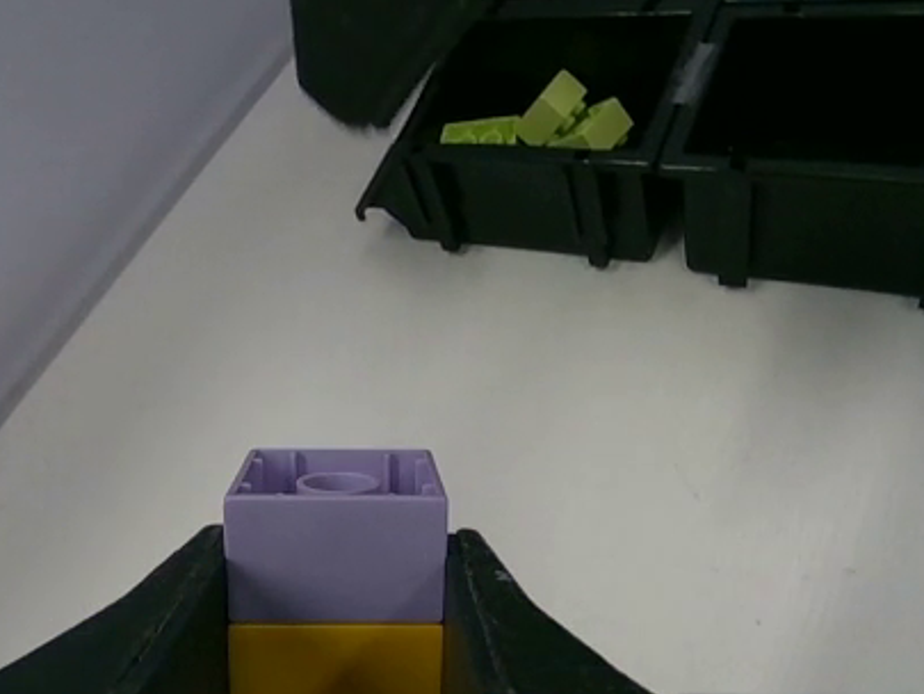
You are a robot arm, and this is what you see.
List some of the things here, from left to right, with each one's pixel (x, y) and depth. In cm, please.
- green toy brick: [489, 131], 52.9 cm
- green toy brick: [557, 108], 50.0 cm
- black plastic bin: [598, 208], 43.8 cm
- green toy brick: [605, 124], 49.3 cm

